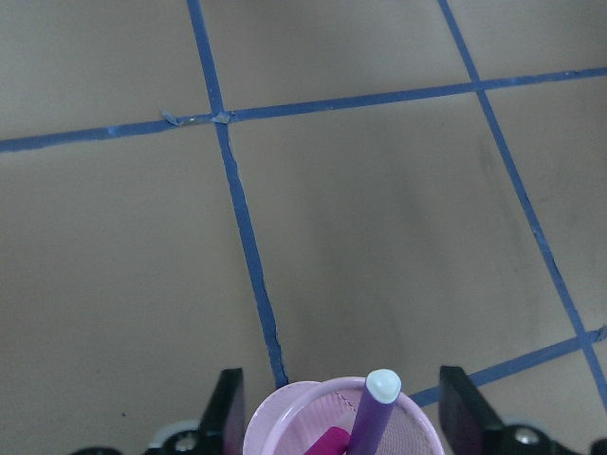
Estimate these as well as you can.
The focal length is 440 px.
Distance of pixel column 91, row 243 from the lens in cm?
29.0

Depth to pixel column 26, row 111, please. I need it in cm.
30.7

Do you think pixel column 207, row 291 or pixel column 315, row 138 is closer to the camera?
pixel column 207, row 291

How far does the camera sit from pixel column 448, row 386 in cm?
14.2

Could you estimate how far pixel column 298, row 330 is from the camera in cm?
30.3

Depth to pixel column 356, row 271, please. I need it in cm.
32.6

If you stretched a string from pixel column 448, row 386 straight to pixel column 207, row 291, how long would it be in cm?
19.3

